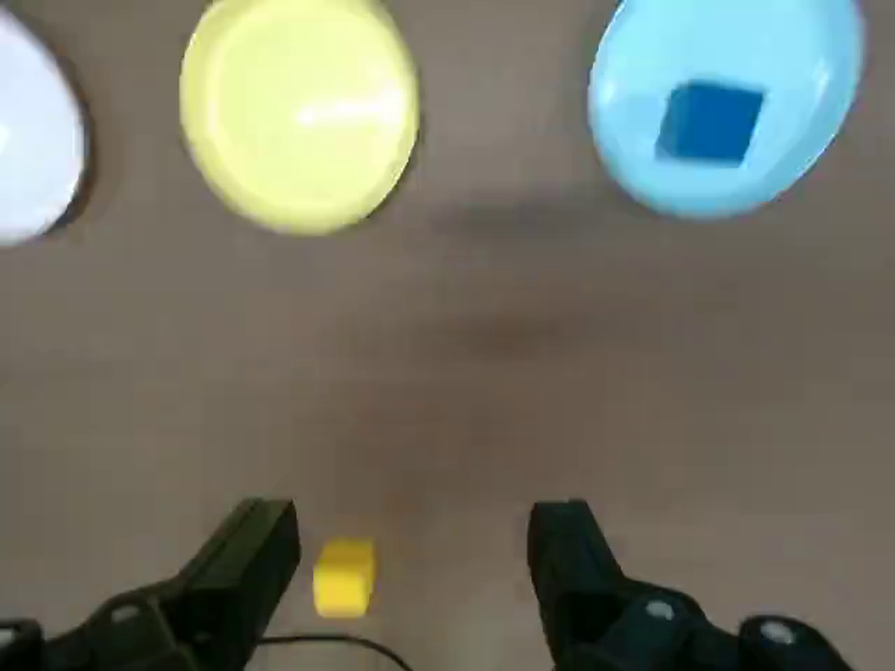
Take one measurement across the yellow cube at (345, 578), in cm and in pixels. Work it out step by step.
True size ≈ 5.9 cm
Edge pixels: (313, 578), (374, 578)
Apparent size = 374 − 313 = 61 px
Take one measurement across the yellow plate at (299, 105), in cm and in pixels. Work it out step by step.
True size ≈ 18.6 cm
Edge pixels: (182, 117), (417, 117)
Apparent size = 417 − 182 = 235 px
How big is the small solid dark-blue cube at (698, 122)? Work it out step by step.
True size ≈ 6.1 cm
Edge pixels: (664, 116), (752, 132)
Apparent size = √((752 − 664)² + (132 − 116)²) = 89 px
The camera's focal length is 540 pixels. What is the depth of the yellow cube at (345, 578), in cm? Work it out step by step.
Depth = focal length × true size / apparent size = 540 × 5.9 / 61 = 52.2 cm
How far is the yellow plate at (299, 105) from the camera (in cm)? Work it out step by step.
Depth = focal length × true size / apparent size = 540 × 18.6 / 235 = 42.7 cm
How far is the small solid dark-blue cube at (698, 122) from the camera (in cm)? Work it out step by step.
Depth = focal length × true size / apparent size = 540 × 6.1 / 89 = 37.0 cm
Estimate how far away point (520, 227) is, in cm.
44.9
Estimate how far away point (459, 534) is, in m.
0.556
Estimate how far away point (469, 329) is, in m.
0.481
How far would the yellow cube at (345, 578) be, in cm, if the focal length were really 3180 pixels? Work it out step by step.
Depth = focal length × true size / apparent size = 3180 × 5.9 / 61 = 307.6 cm
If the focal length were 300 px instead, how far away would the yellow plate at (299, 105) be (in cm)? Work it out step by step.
Depth = focal length × true size / apparent size = 300 × 18.6 / 235 = 23.7 cm
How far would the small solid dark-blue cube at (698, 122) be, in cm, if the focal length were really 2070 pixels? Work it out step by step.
Depth = focal length × true size / apparent size = 2070 × 6.1 / 89 = 141.9 cm
